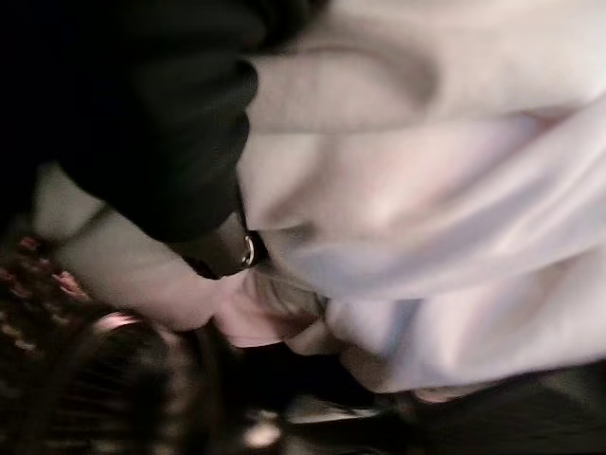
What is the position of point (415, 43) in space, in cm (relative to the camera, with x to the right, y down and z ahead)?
(2.6, -4.1, 6.2)

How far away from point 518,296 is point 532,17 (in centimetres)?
7.8

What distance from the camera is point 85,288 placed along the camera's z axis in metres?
0.112

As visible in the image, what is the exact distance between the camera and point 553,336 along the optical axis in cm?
9.3

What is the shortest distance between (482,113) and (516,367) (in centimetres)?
8.5

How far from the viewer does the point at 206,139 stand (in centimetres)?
6.4

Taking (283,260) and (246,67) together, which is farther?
(283,260)

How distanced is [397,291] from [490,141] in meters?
0.046

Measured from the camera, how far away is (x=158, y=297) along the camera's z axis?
0.113 m

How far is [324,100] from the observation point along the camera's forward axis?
2.61 inches

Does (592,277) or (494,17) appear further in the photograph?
(592,277)

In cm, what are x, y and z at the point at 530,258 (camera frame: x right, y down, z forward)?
(6.6, 0.5, 8.3)

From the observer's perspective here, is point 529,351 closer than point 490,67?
No

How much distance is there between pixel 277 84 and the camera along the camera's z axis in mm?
67

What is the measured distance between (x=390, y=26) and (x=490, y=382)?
0.462 ft

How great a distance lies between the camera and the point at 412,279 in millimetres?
85

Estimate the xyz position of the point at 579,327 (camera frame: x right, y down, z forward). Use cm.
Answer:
(8.9, 2.6, 9.1)

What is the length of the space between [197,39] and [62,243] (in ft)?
0.285

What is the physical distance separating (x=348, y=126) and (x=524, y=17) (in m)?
0.044

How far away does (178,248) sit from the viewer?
0.270 ft

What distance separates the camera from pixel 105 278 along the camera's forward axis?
10.7 centimetres
